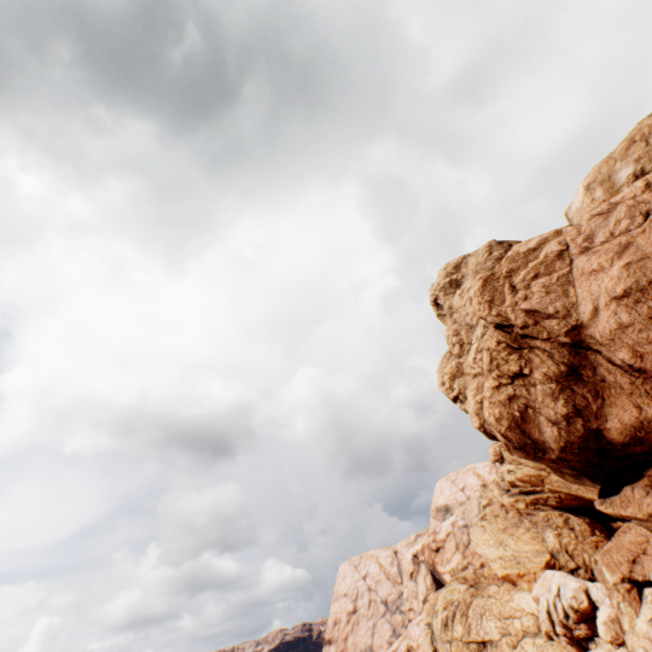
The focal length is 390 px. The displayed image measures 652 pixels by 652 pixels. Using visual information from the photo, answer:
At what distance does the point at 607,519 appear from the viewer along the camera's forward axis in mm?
53919

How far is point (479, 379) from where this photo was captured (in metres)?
24.6

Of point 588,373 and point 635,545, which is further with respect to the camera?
point 635,545

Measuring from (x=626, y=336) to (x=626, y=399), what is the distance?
305 centimetres

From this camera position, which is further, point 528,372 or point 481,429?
point 481,429

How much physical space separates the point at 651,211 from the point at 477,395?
41.4 ft

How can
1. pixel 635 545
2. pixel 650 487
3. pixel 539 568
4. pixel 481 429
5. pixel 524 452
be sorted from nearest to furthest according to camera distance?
pixel 650 487
pixel 524 452
pixel 481 429
pixel 635 545
pixel 539 568

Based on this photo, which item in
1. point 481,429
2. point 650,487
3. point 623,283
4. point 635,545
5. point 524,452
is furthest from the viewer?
point 635,545

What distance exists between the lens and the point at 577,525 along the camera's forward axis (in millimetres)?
54459

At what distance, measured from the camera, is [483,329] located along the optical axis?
25742 millimetres

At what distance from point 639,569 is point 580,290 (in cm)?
4339

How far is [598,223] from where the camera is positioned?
20329 millimetres

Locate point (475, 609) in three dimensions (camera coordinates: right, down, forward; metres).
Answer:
(25.34, 47.69, 66.24)

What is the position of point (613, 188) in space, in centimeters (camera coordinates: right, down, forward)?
(2087, -988, 2853)

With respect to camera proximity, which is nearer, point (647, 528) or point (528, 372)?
point (528, 372)

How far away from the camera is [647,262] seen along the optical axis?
55.1 ft

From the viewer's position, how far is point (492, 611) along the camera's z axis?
64.0 metres

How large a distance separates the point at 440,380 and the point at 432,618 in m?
66.9

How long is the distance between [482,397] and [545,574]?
166 ft

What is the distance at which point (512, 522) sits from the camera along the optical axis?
66.2m

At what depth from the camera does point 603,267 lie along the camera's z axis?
18.2 m

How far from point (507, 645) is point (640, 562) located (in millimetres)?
26035

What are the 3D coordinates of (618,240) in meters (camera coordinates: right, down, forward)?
(13.88, -4.01, 18.69)
